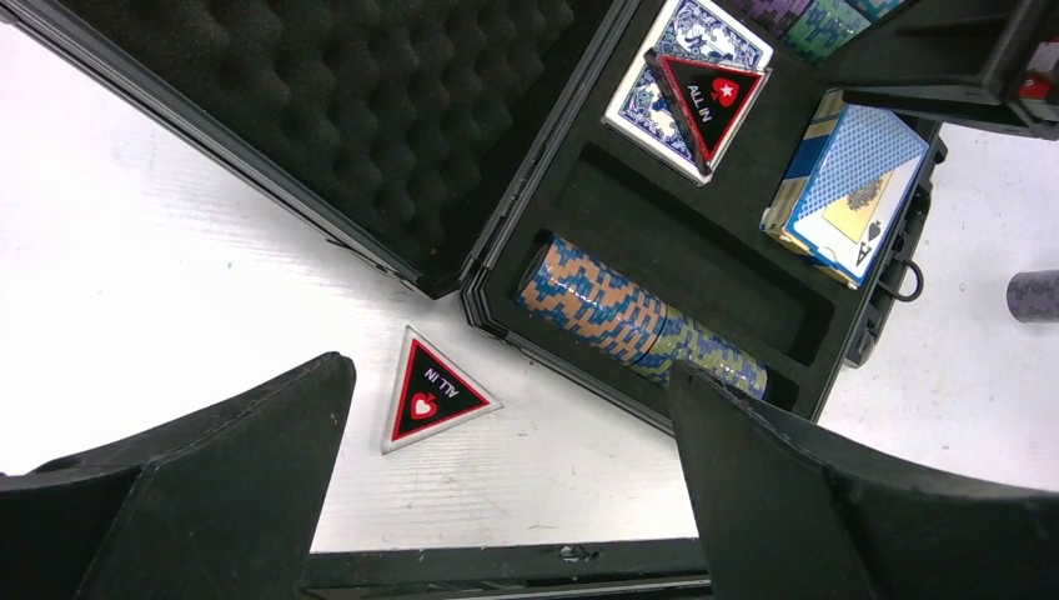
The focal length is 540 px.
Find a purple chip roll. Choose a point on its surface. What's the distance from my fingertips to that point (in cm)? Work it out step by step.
Where the fingertips would meet: at (507, 368), depth ≈ 14.9 cm
Purple chip roll: at (1034, 286), depth ≈ 39.7 cm
Forward = object depth − fingertip depth = 39.7 − 14.9 = 24.8 cm
Right of the fingertips ≈ 38.3 cm
Down from the fingertips ≈ -3.2 cm
Total distance = √(forward² + right² + down²) = √(24.8² + 38.3² + (-3.2)²) = 45.7 cm
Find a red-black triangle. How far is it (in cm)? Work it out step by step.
Pixel: (438, 396)
Edge pixels: (390, 437), (453, 368)
Apparent span = √((453 − 390)² + (437 − 368)²) = 93 px
Physical span ≈ 5.0 cm
Depth = focal length × physical span / apparent span = 540 × 5.0 / 93 = 29.0 cm
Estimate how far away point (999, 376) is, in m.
0.408
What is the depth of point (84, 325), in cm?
26.1
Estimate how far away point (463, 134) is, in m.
0.247
